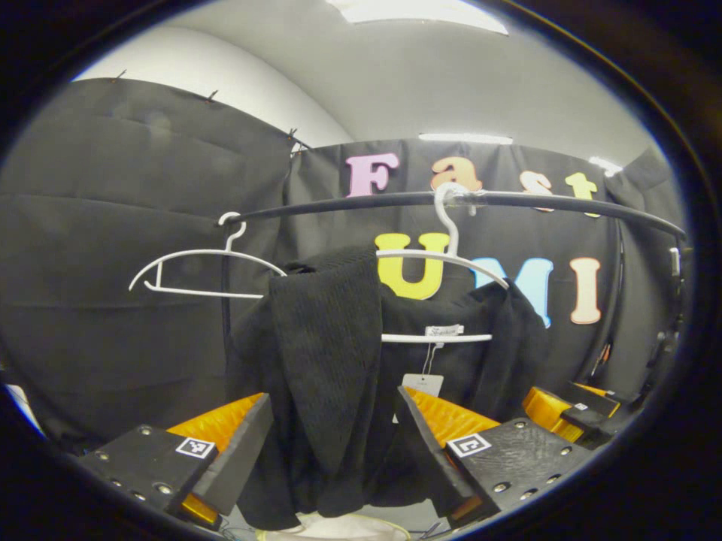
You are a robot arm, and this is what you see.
Looking through the camera, the spot at (370, 221) is about 117.2 cm away.
Looking through the camera, the black knit garment at (324, 361) is about 15.5 cm away.
Looking through the camera, the spot at (385, 116) is about 227.4 cm away.
Looking through the camera, the black rail at (527, 201) is about 22.5 cm away.
Looking through the camera, the spot at (214, 138) is about 86.6 cm away.
